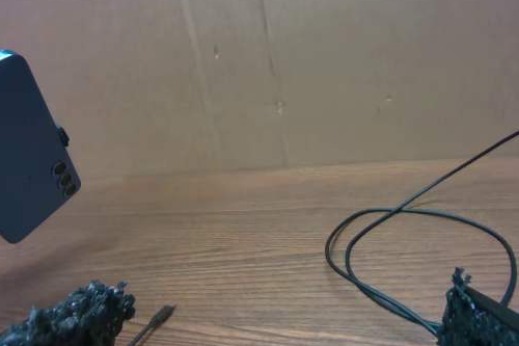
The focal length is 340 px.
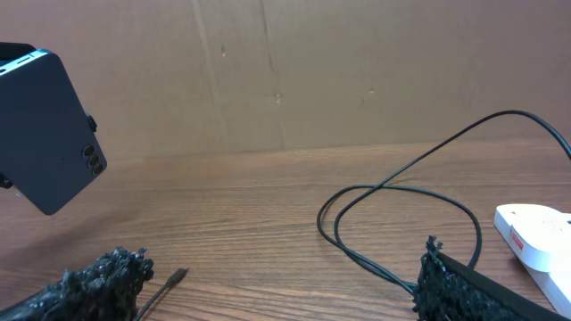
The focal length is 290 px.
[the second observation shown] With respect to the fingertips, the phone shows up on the left side of the frame.
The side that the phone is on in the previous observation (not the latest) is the left.
